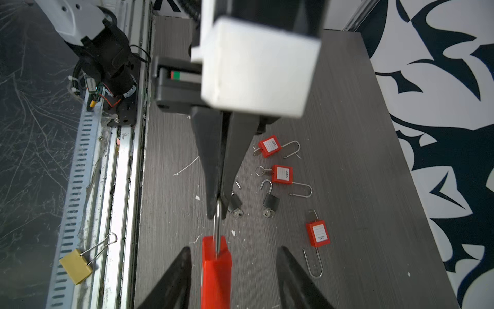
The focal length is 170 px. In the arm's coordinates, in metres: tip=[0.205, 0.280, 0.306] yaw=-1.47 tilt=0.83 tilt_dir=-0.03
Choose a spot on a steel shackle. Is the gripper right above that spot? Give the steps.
Steel shackle: at (217, 227)
Spot straight below the gripper: (226, 246)
Offset right in the picture ≈ -0.007 m
Offset up in the picture ≈ 0.013 m
Picture right, in the arm's axes = (cos(yaw), sin(yaw)) = (cos(-1.47), sin(-1.47)) = (0.101, -0.995)
Picture up, in the arm's axes = (-sin(yaw), cos(yaw)) = (0.995, 0.101)
Move = offset right · picture right + offset up · picture up = -0.007 · (0.101, -0.995) + 0.013 · (0.995, 0.101) = (0.012, 0.008) m
Target = tip + move = (0.205, 0.280) + (0.012, 0.008) = (0.217, 0.288) m
Length of the move = √(0.012² + 0.008²) = 0.014 m
Lined up (within 0.02 m)? 0.014 < 0.02, so yes
